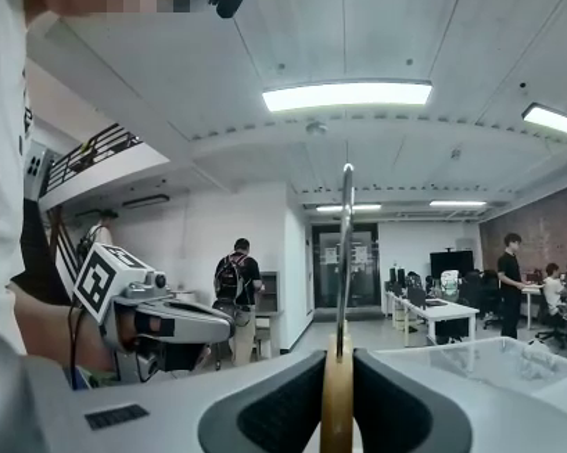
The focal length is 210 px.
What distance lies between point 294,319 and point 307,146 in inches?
108.54

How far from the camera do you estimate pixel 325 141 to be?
2.531 metres

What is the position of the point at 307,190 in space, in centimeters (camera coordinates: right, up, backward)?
(44.2, 70.7, -408.1)

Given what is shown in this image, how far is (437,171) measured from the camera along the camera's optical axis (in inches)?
108.97

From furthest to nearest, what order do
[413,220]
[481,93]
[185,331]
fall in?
[413,220]
[481,93]
[185,331]

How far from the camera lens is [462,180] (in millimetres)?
2897

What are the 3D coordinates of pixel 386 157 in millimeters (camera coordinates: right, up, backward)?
(1401, 1027, -2668)

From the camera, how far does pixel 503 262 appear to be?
166.6 cm

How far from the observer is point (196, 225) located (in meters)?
3.802

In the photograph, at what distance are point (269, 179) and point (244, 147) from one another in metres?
1.188

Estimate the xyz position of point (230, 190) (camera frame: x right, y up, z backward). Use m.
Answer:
(-0.884, 0.599, -3.606)

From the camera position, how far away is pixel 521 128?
52.71 inches

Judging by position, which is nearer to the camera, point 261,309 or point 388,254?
point 261,309

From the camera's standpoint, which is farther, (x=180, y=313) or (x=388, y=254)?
(x=388, y=254)

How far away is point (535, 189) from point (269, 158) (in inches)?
195.54

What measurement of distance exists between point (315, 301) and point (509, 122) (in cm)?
496.9

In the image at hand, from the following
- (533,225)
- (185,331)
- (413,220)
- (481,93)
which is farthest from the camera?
(413,220)

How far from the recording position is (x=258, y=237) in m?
3.420

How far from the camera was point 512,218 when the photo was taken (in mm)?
2797

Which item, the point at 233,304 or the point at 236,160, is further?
the point at 236,160

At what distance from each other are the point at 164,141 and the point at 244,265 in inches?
66.87

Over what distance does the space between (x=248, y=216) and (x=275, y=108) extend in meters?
2.200

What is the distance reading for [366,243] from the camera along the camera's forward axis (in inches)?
185.21
